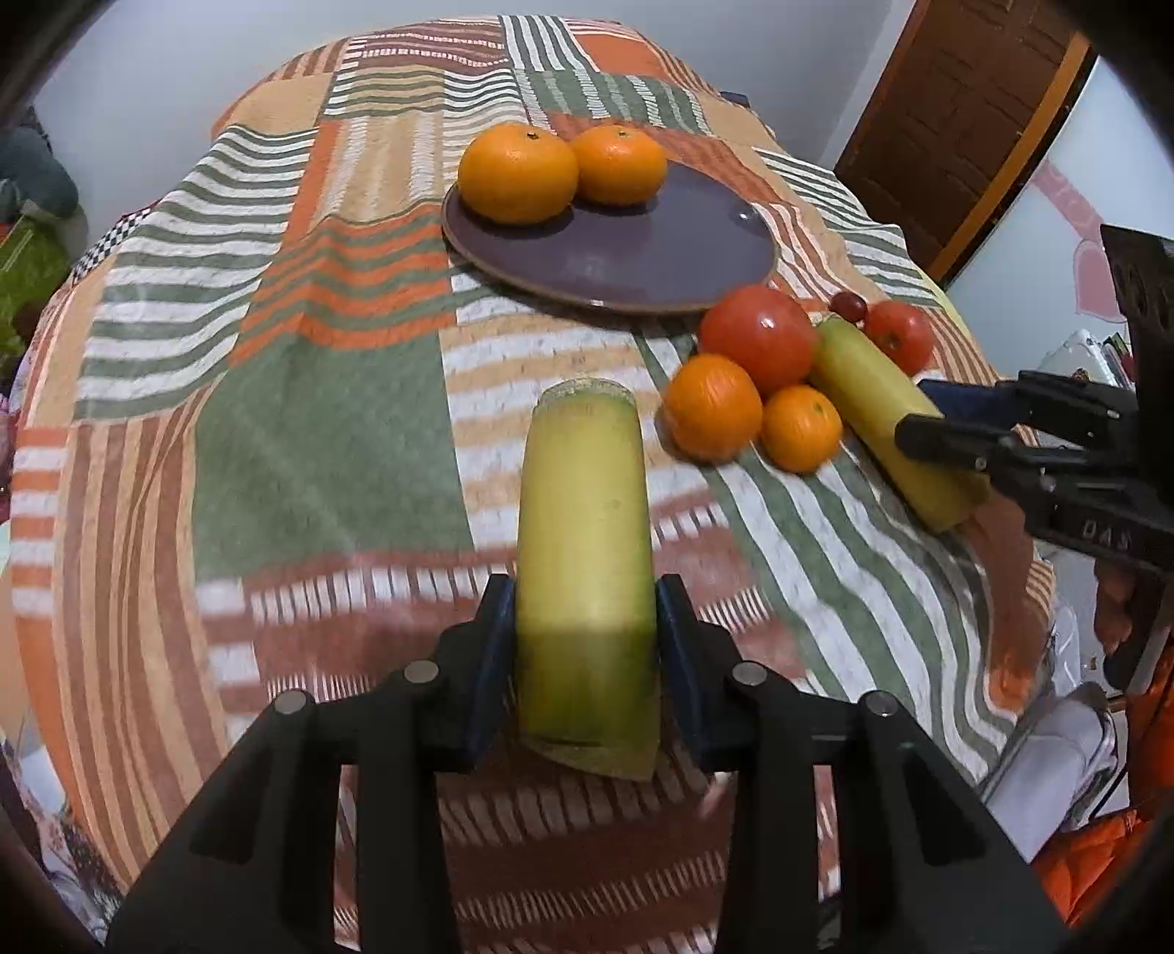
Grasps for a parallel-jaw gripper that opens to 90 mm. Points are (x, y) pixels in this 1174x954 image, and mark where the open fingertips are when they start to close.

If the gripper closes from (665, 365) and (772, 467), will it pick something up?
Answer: Yes

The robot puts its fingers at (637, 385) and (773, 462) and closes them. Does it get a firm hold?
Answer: Yes

